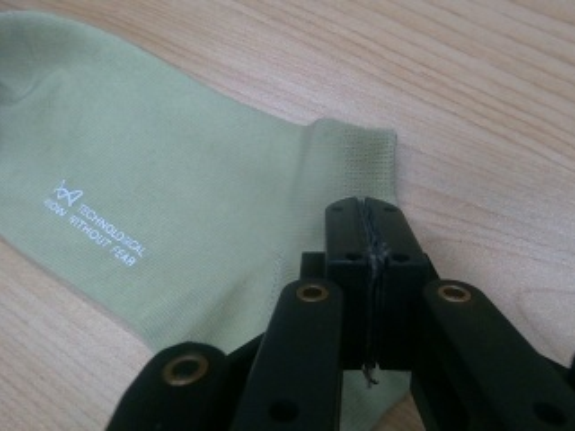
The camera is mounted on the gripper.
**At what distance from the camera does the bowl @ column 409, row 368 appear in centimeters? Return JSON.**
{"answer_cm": null}

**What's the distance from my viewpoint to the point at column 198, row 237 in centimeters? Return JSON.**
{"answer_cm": 12.1}

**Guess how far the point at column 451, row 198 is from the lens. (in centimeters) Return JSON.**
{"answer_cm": 11.5}

